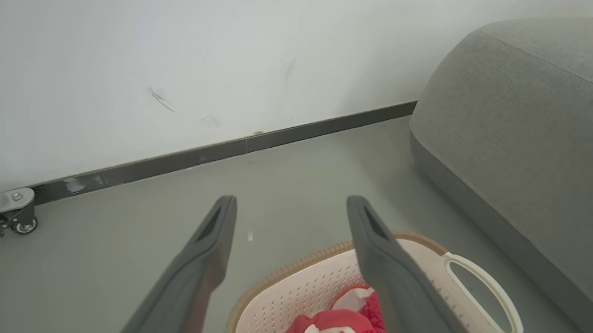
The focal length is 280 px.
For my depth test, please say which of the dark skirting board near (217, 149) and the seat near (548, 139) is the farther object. the dark skirting board
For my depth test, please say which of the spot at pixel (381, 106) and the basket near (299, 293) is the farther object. the spot at pixel (381, 106)
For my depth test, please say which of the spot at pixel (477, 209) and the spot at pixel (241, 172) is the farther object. the spot at pixel (241, 172)
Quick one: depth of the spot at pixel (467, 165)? 0.473 metres
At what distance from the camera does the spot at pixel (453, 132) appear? 0.486 metres
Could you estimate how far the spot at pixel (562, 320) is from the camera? 0.425 metres
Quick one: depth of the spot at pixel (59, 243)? 0.471 metres
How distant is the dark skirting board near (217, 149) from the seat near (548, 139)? 0.574 metres
